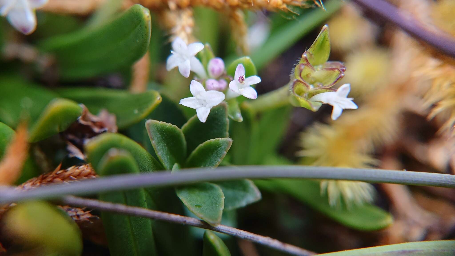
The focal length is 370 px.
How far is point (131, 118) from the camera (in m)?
0.039
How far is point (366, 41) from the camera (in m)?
0.064
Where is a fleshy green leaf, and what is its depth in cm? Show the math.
Position in the image: (323, 206)
Endpoints: (256, 180), (387, 225)
Apparent size = √((387 − 256)² + (225 − 180)²) = 139 px
Real size ≈ 1.7 cm
Depth = focal length × real size ÷ apparent size = 370 × 1.7 ÷ 139 = 4.5 cm
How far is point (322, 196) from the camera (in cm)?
4.7
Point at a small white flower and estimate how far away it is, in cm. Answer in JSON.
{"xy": [202, 100], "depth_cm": 3.5}
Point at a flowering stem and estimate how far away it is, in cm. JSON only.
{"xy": [270, 99], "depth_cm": 4.4}
